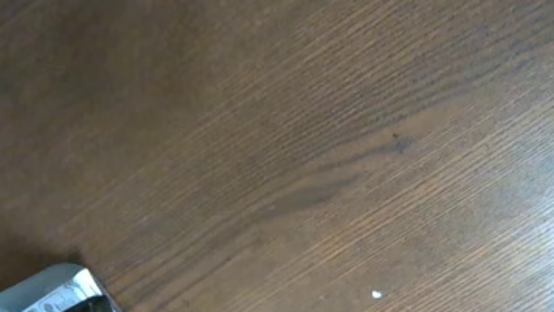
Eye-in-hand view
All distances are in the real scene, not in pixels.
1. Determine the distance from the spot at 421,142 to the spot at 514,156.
about 0.050 m
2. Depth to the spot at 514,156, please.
about 0.248 m
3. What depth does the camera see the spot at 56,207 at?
about 0.294 m
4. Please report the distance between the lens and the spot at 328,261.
about 0.274 m
